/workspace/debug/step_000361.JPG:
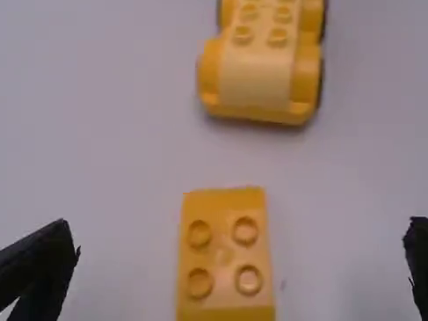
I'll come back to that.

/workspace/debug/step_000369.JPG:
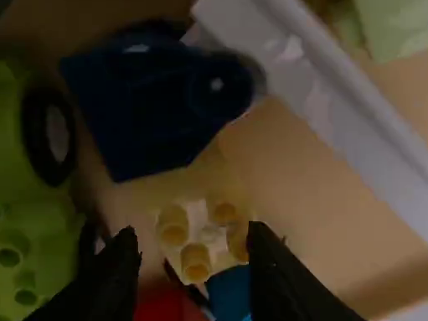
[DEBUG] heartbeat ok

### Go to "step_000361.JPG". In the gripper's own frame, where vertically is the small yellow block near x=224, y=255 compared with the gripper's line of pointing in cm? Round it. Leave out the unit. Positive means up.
-2

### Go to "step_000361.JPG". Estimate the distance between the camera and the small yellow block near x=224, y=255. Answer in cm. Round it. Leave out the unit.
12

